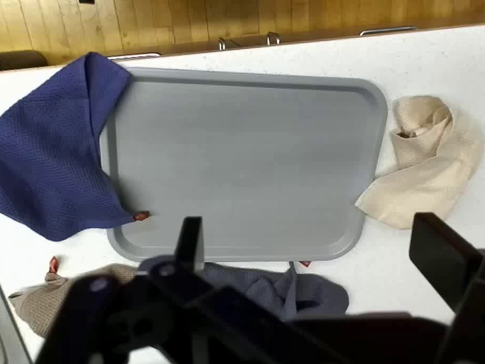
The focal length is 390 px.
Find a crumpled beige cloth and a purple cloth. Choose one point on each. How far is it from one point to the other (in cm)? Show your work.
Crumpled beige cloth: pixel (432, 164), depth ≈ 57.2 cm
Purple cloth: pixel (46, 159), depth ≈ 52.1 cm
Gap across the image ≈ 54.6 cm
Depth gap = 57.2 − 52.1 = 5.1 cm
Distance = √(gap across the image² + depth gap²) = √(54.6² + 5.1²) = 54.8 cm
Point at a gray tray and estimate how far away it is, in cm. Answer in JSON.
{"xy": [237, 149], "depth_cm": 58.1}
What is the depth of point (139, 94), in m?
0.53
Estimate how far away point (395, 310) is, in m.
0.75
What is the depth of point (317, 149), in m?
0.59
